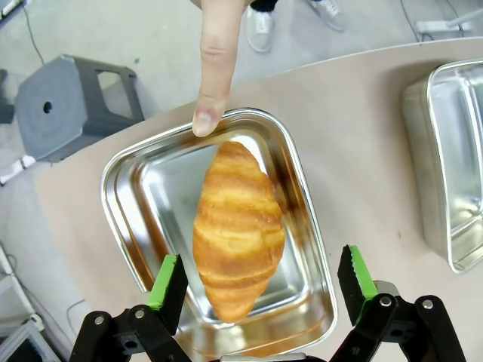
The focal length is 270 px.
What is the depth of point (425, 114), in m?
0.169
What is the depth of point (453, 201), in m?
0.229
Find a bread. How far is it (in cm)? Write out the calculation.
Location: (235, 231)
Endpoints: (194, 223), (283, 245)
Apparent size = sqrt((283 - 194)**2 + (245 - 223)**2) = 92 px
Physical size ~ 6.4 cm
Depth = focal length * physical size / apparent size = 270 * 6.4 / 92 = 18.8 cm
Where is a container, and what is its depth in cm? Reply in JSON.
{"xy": [309, 225], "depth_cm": 17.2}
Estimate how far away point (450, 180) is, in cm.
22.5
